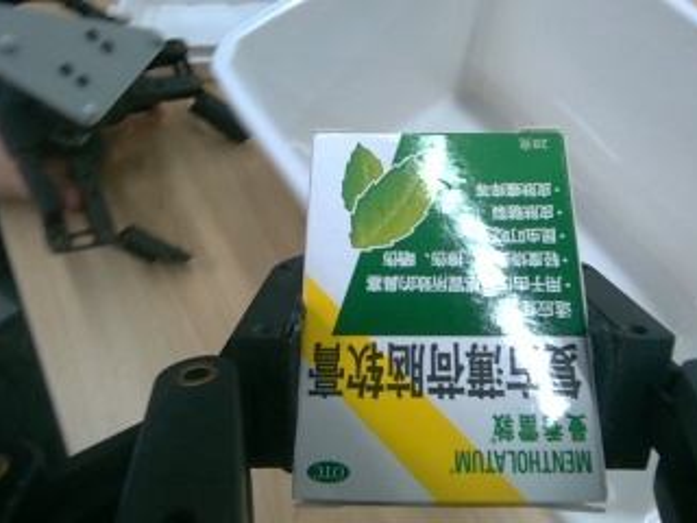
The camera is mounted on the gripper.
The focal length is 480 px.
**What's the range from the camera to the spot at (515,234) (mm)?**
86 mm.

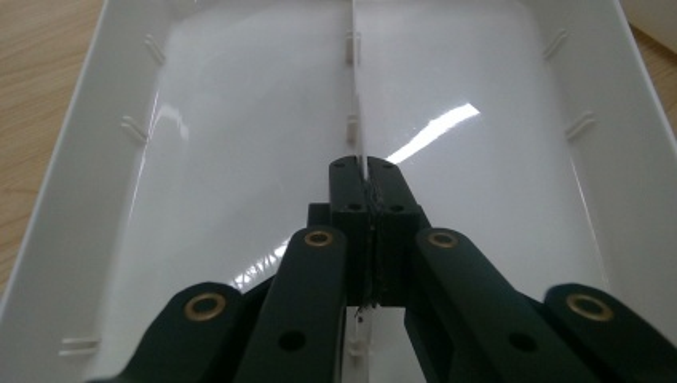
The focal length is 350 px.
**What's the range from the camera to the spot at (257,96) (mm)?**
147 mm.

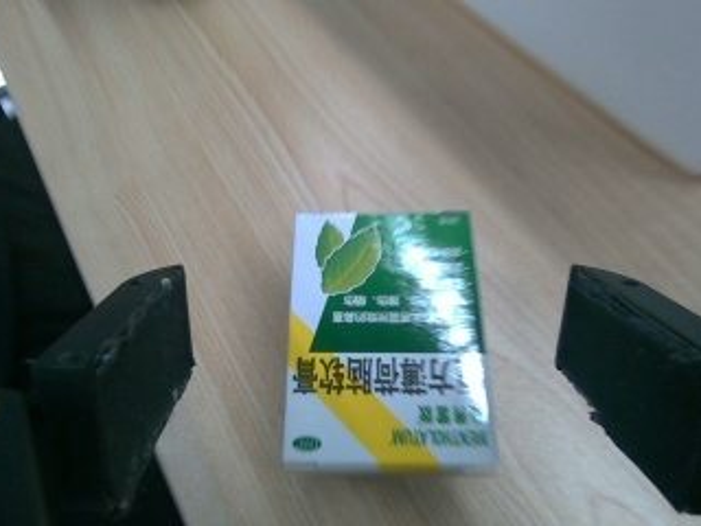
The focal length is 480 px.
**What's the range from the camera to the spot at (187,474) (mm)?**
143 mm.

